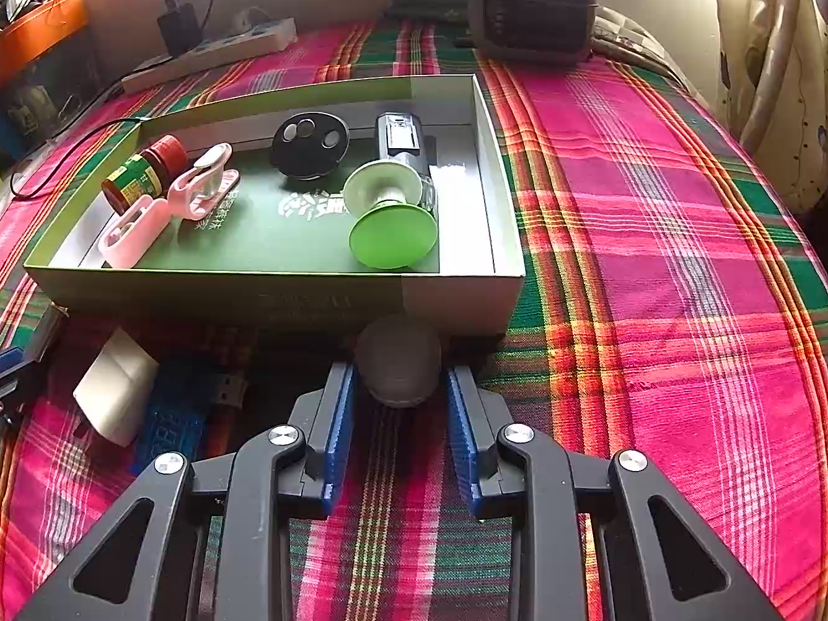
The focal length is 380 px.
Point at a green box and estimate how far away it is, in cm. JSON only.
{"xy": [468, 288], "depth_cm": 11.5}
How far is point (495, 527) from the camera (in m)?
0.09
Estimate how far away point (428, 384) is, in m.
0.11
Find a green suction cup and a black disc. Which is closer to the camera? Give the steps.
Green suction cup: at (392, 235), depth ≈ 14.2 cm
Black disc: at (310, 145), depth ≈ 19.6 cm
Comparison: 14.2 < 19.6
Closer to the camera: green suction cup
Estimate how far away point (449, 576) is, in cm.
8.4
